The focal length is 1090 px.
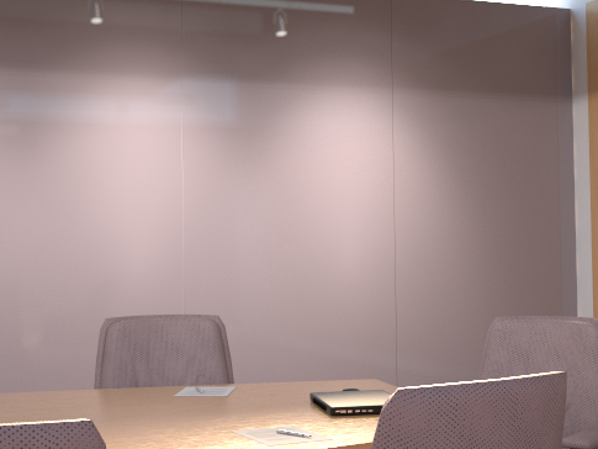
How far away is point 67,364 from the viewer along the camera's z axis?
687 cm

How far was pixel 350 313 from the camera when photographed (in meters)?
7.62

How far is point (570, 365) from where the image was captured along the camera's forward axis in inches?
148

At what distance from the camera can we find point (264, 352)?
737 cm

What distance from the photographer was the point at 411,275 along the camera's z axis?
307 inches

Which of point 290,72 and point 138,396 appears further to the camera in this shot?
point 290,72

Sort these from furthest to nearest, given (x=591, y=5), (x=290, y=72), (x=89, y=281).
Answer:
(x=591, y=5) > (x=290, y=72) > (x=89, y=281)

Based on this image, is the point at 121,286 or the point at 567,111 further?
the point at 567,111

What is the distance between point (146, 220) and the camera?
7.09m

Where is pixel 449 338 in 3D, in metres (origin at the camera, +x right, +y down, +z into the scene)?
(1.09, 0.82, 7.91)

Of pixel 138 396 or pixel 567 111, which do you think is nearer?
pixel 138 396

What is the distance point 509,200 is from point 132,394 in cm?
516

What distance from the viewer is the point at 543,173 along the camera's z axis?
27.1 feet

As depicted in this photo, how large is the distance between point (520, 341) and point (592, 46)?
481 cm

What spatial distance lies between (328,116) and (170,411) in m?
4.71

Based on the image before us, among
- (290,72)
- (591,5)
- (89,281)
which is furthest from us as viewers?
(591,5)

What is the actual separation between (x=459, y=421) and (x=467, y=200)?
20.0 ft

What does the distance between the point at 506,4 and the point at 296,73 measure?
1.81 m

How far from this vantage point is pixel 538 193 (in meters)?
8.24

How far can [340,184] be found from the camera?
762 centimetres

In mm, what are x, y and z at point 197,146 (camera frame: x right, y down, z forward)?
(-668, -519, 7232)

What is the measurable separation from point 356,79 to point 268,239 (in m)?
1.32

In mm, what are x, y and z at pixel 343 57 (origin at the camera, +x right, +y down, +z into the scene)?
(312, -1174, 7654)
